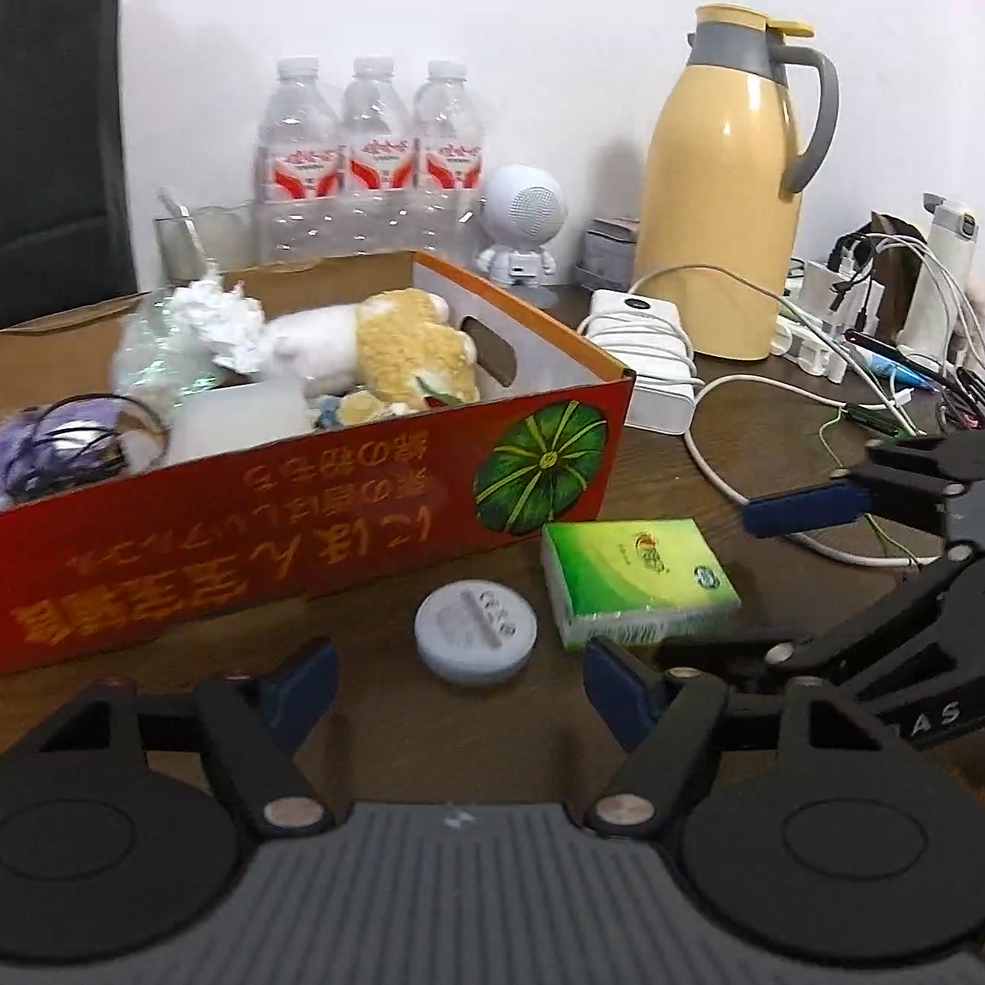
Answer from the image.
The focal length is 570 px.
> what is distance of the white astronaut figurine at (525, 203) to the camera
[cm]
Approximately 44.0 centimeters.
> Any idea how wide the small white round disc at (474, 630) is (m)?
roughly 0.040 meters
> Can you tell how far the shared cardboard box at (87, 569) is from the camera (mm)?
About 148 millimeters from the camera.
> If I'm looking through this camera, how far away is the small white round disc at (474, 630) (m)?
The small white round disc at (474, 630) sits about 0.184 meters away.
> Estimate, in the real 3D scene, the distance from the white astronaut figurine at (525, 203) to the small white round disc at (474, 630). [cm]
Around 40.1 centimeters, point to point.
